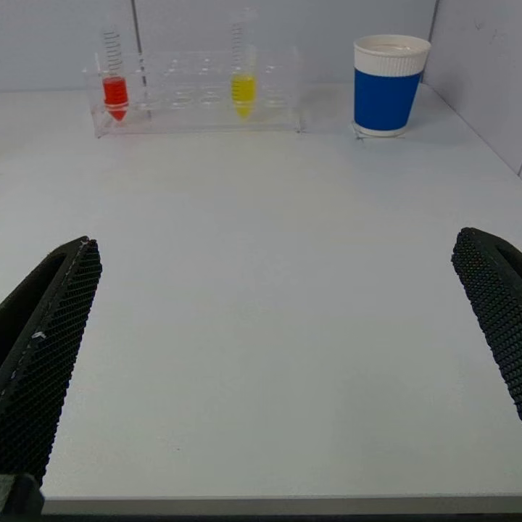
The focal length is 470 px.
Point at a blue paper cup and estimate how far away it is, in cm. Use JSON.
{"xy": [390, 55], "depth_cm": 46.0}
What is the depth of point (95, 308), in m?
0.318
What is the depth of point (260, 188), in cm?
44.2
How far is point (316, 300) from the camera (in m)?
0.321
